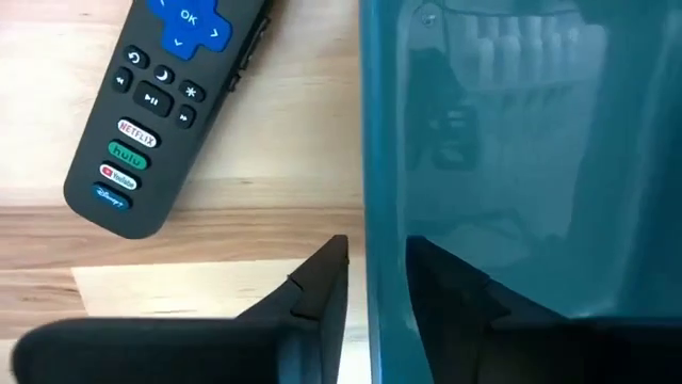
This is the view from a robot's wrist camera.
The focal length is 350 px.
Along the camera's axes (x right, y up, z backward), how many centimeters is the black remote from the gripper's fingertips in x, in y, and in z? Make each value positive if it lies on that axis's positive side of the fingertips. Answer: (-6.3, 7.1, -0.6)
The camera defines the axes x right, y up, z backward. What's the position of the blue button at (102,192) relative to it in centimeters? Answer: (-9.6, 0.2, -13.6)
